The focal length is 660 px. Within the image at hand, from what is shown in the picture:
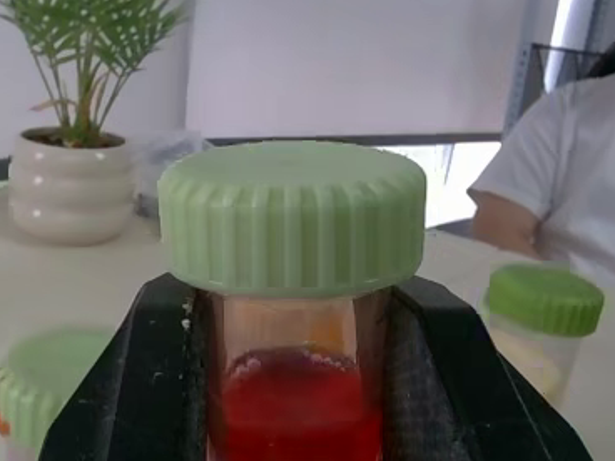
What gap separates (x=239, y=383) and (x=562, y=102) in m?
1.063

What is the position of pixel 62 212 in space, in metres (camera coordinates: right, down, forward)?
(-0.187, -0.013, 0.485)

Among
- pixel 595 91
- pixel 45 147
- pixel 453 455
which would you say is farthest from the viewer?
pixel 595 91

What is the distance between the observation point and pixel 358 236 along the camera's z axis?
7.1 cm

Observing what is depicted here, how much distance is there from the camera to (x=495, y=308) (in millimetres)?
219

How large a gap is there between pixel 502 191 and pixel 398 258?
1.050m

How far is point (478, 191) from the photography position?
1118 millimetres

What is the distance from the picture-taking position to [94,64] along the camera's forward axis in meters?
0.495

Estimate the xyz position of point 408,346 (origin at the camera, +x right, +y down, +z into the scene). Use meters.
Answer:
(0.012, 0.014, 0.080)

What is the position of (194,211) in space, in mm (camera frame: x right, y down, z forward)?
(-12, -2, 71)

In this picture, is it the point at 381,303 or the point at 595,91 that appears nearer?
the point at 381,303

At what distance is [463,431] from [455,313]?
1.8 centimetres

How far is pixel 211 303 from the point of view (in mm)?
80

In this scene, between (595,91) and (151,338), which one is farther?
(595,91)

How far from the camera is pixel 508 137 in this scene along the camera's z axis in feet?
3.622

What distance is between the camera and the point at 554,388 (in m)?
0.223

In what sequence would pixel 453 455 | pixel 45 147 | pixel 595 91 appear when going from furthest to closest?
pixel 595 91
pixel 45 147
pixel 453 455

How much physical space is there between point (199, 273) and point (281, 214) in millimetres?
12

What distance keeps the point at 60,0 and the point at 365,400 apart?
439 mm

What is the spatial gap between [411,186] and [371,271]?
0.011 metres

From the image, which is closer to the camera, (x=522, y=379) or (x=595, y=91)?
(x=522, y=379)

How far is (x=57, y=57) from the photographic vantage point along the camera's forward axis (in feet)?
1.532

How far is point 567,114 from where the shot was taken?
1.037 metres
